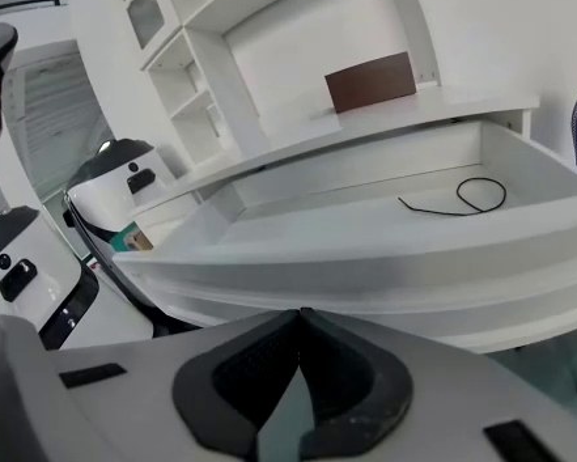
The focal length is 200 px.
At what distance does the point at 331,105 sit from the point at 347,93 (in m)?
0.354

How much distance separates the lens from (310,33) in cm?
52.0

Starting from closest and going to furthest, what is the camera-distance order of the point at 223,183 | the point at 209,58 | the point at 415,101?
the point at 415,101, the point at 223,183, the point at 209,58

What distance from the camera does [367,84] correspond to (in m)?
0.348

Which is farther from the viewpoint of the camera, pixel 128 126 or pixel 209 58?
pixel 128 126

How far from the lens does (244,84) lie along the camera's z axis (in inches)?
27.94

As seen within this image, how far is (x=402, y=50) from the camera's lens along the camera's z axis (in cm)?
45.7

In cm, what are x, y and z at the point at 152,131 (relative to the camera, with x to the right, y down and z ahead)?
(-87.3, -60.7, 102.8)

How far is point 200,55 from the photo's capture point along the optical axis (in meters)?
0.503

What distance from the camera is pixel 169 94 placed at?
664mm

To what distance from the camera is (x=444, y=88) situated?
296 mm

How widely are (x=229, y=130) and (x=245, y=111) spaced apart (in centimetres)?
15.4

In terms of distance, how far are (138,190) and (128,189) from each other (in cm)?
4.6

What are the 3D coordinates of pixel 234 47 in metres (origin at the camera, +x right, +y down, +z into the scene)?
(-0.242, -0.763, 0.621)

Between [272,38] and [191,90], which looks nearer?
[272,38]

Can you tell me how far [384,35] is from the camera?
44.9 centimetres

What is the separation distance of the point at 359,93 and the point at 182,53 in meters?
0.754

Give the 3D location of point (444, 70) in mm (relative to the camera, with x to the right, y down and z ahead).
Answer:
(400, -409, 322)

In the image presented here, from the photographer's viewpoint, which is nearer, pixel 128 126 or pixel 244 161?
pixel 244 161

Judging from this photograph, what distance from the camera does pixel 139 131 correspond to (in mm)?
1065

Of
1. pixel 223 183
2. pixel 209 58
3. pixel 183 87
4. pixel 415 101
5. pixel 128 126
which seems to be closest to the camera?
pixel 415 101

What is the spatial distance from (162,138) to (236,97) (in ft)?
2.241

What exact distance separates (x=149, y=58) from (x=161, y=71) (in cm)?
9.8
